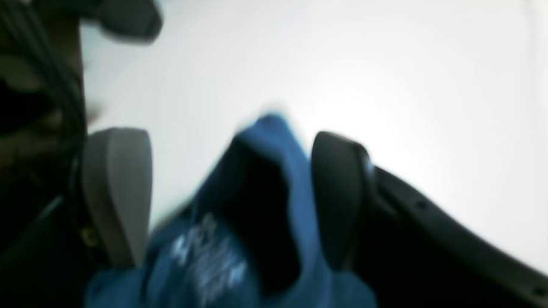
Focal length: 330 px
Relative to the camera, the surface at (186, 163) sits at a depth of 26.2 cm.
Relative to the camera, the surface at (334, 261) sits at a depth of 9.3 cm.
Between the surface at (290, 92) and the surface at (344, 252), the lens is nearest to the surface at (344, 252).
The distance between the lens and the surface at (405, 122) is 33.7 cm.
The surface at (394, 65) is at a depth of 37.6 cm.
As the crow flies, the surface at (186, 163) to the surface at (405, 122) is 21.1 cm.
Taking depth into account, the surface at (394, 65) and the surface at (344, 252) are 32.9 cm apart.
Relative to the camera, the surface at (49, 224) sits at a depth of 6.5 cm.
